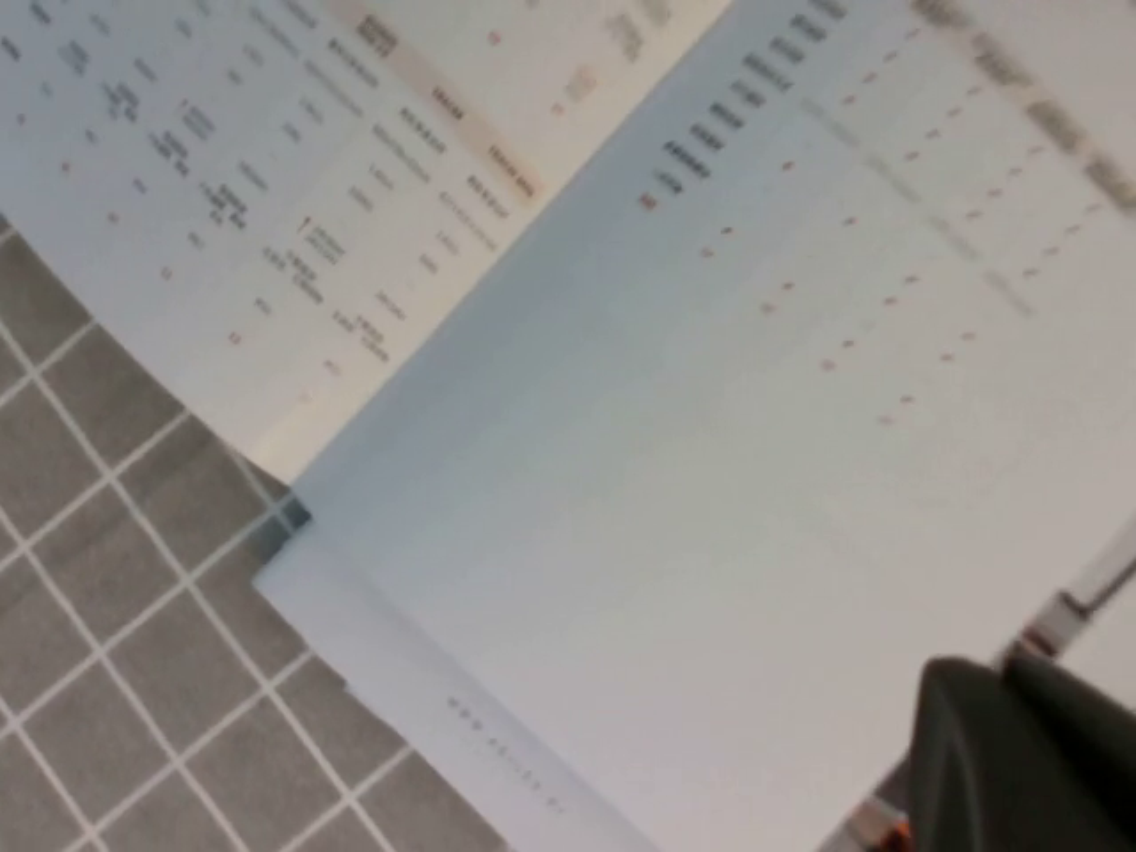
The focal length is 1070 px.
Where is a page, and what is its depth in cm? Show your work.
Position in the image: (790, 444)
Opposite edges: (600, 157), (1062, 583)
Size in pixels = √((1062 - 600)² + (583 - 157)²) = 628 px
Physical size ≈ 18.8 cm
Depth = focal length · physical size / size in pixels = 1070 · 18.8 / 628 = 32.0 cm
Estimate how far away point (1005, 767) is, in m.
0.090
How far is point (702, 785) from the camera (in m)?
0.328
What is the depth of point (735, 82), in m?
0.327
